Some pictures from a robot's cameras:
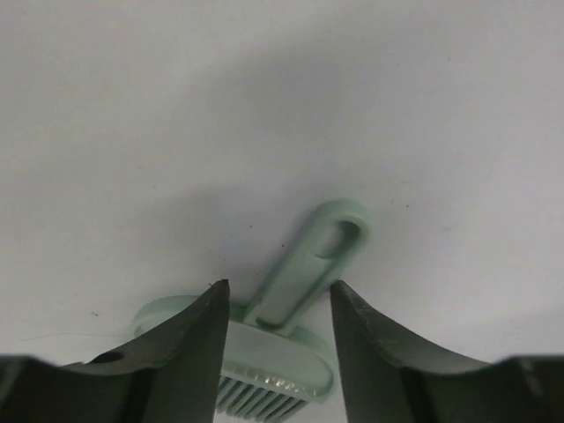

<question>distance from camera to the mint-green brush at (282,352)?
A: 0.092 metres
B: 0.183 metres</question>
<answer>B</answer>
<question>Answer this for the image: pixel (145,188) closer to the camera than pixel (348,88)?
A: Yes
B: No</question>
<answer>B</answer>
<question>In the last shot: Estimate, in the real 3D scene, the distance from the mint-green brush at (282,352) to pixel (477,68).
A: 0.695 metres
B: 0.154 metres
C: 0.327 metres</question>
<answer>B</answer>
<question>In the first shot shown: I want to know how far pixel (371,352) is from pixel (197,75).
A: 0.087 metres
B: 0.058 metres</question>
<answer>A</answer>
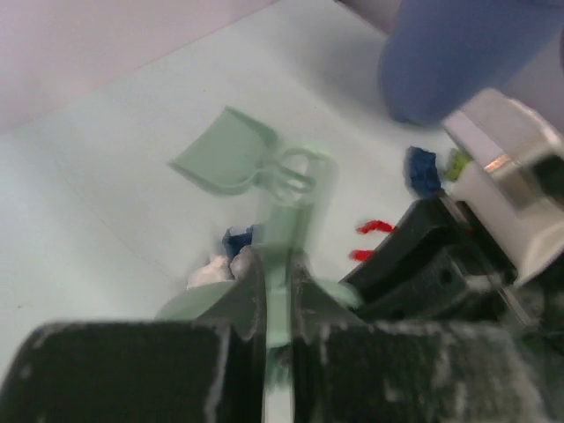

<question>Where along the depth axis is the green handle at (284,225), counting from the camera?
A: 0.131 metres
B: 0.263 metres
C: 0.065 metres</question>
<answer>A</answer>
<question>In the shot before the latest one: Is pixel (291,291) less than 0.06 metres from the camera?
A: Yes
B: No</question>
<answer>B</answer>
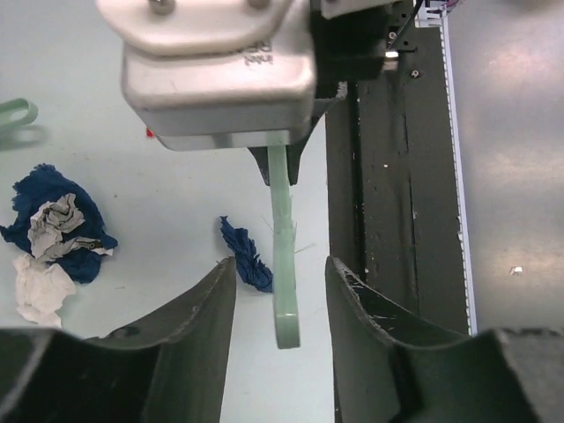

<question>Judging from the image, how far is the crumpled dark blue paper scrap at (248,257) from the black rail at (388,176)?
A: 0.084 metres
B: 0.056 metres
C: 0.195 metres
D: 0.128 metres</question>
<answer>C</answer>
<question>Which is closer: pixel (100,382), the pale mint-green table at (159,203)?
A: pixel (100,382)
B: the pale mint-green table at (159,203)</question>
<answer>A</answer>
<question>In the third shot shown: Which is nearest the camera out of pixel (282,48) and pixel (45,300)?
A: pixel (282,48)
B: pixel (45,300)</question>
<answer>A</answer>
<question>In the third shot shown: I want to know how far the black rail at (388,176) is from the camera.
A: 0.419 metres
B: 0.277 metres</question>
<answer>A</answer>
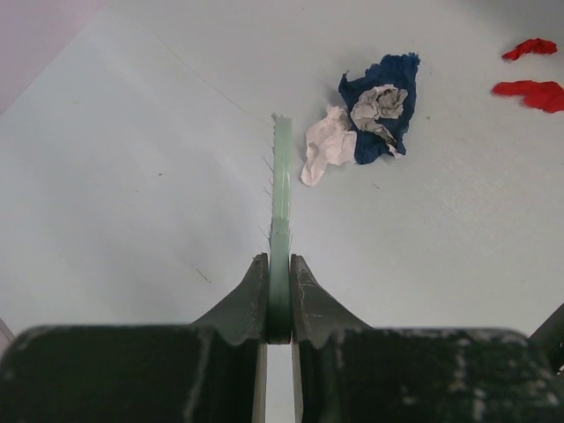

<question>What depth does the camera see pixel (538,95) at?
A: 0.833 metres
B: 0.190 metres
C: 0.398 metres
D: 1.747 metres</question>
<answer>C</answer>
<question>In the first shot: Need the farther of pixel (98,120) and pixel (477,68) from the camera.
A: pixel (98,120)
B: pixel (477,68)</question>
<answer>A</answer>
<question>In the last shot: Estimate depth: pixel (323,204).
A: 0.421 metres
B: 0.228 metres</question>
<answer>A</answer>
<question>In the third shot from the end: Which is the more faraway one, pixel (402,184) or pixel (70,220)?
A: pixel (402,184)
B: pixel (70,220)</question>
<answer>A</answer>
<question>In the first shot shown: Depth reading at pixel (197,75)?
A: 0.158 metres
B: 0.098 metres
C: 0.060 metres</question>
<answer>B</answer>
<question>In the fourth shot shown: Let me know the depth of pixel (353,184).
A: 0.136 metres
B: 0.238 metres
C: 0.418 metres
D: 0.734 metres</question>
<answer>C</answer>
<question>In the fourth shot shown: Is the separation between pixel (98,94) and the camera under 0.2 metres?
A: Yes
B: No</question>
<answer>B</answer>
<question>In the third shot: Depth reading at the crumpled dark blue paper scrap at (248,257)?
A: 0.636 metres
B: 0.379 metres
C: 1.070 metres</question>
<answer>B</answer>
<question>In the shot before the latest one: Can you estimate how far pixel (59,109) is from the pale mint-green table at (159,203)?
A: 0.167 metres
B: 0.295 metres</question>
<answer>A</answer>
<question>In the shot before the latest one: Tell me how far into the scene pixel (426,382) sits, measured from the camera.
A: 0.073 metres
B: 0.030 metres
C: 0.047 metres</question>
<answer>C</answer>
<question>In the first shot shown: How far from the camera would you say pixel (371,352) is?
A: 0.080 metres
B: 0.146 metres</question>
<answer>A</answer>
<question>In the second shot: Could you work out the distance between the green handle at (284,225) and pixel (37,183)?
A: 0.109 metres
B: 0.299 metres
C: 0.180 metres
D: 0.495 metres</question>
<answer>D</answer>
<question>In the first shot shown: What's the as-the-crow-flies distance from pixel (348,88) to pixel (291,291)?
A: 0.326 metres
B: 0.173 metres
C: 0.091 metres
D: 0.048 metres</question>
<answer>C</answer>
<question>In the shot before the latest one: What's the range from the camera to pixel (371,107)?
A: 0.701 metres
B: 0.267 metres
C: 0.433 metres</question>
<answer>C</answer>
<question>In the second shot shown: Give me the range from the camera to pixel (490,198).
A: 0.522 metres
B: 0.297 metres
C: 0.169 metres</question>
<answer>C</answer>
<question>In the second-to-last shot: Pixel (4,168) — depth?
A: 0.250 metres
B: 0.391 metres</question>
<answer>B</answer>
